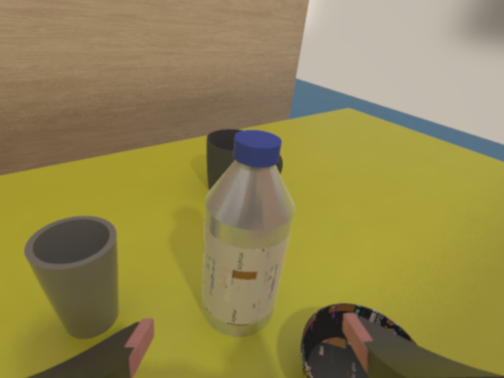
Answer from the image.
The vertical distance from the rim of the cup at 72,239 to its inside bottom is 3 inches.
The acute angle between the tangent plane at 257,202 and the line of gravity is 31°.
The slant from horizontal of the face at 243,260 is 90°.
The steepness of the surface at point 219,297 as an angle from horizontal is 90°.
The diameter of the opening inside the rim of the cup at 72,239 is 2 inches.
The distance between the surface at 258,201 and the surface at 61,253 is 6 inches.
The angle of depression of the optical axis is 31°.
